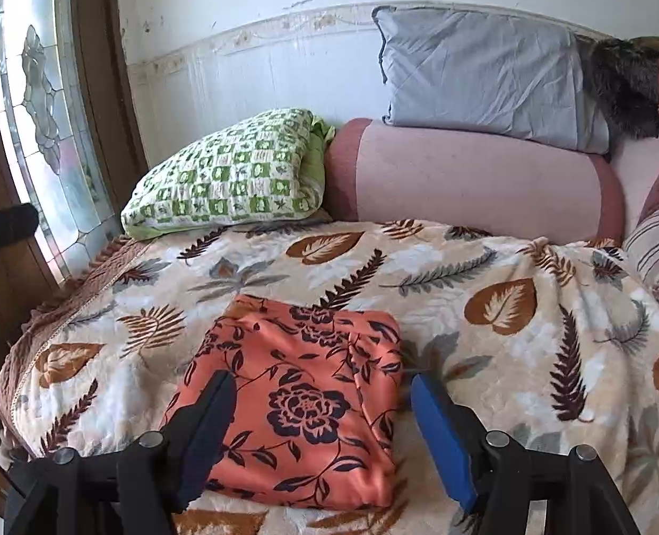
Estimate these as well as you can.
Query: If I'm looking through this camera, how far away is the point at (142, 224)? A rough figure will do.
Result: 71 cm
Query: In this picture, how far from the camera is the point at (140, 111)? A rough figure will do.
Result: 107 cm
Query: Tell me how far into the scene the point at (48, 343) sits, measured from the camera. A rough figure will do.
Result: 43 cm
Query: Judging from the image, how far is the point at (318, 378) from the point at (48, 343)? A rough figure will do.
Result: 52 cm
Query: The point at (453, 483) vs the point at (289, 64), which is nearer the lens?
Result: the point at (453, 483)
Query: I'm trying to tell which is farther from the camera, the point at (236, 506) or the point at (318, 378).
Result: the point at (318, 378)
